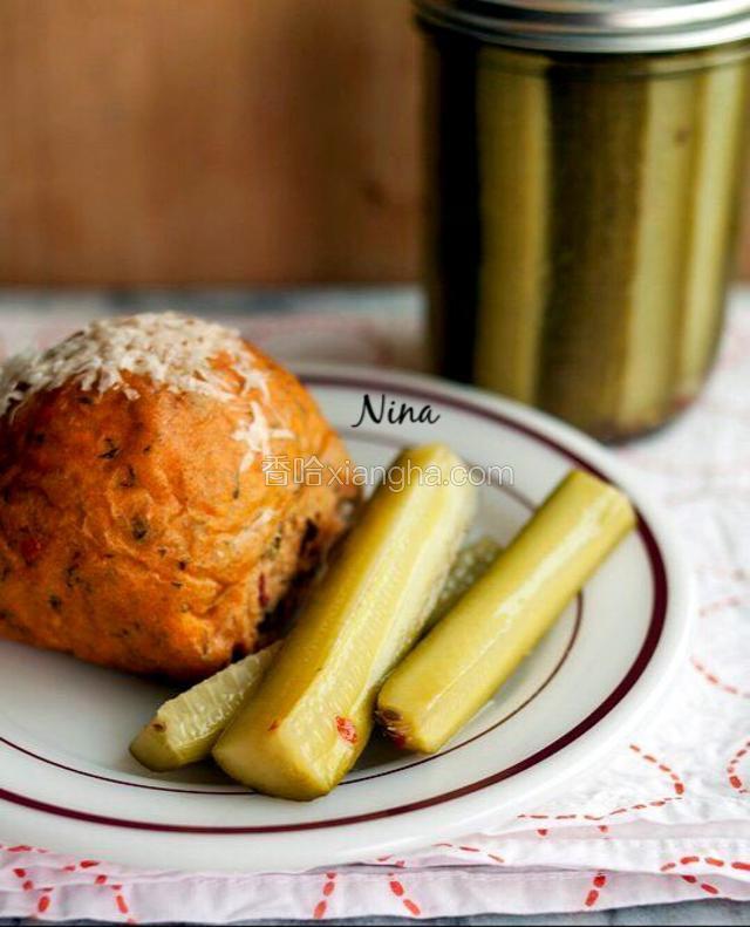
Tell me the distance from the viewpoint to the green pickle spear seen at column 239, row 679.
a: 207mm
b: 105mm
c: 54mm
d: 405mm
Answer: d: 405mm
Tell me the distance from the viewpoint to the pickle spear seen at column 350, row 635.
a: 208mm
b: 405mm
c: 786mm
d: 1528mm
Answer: b: 405mm
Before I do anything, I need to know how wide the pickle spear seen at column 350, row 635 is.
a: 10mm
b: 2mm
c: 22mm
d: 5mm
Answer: c: 22mm
